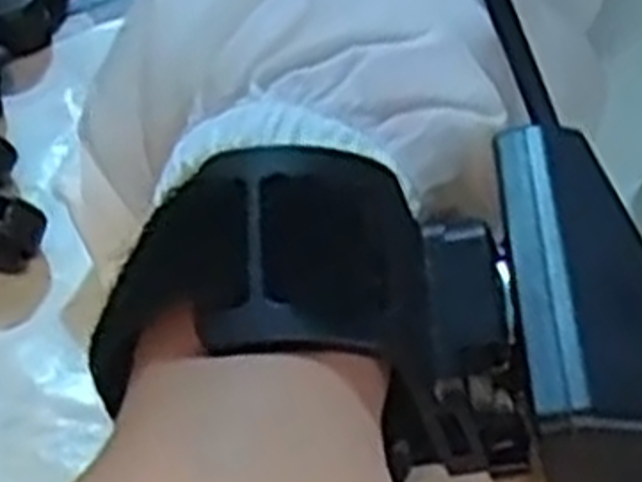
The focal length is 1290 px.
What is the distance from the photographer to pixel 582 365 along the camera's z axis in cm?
20.5

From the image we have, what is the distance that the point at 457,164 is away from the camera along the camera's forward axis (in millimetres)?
251

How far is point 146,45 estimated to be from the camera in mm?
250

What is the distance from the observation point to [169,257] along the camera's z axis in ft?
0.686

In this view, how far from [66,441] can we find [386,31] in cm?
10.5

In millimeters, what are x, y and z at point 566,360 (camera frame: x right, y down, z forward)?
(38, 19, 206)

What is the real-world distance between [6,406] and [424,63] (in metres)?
0.113

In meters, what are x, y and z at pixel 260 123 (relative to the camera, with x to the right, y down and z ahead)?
(-0.011, -0.021, 0.232)

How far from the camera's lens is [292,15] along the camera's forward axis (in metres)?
0.242

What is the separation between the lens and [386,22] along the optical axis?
243mm

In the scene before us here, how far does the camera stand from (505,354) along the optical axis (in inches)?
8.35

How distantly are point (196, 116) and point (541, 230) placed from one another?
2.62 inches

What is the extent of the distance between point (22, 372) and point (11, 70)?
106 millimetres

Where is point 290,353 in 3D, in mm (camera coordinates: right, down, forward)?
(-4, 16, 189)

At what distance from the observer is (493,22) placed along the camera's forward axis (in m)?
0.277

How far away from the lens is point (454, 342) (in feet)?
0.697
